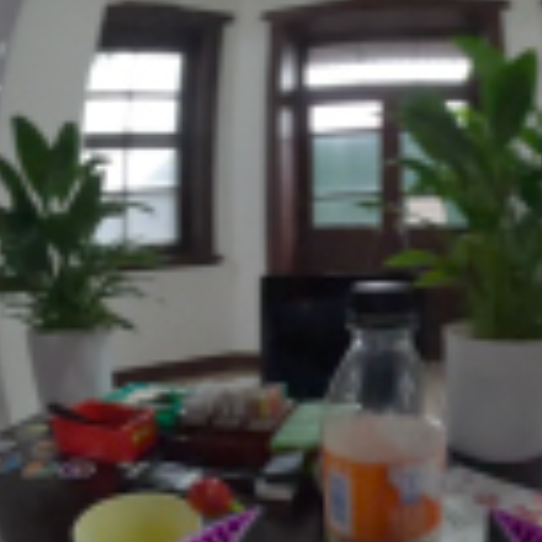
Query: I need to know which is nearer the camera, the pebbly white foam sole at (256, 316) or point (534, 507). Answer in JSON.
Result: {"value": null}
Query: I wonder if point (278, 480) is further away from the camera than the yellow bowl at (135, 528). Answer in JSON.
Result: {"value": true}
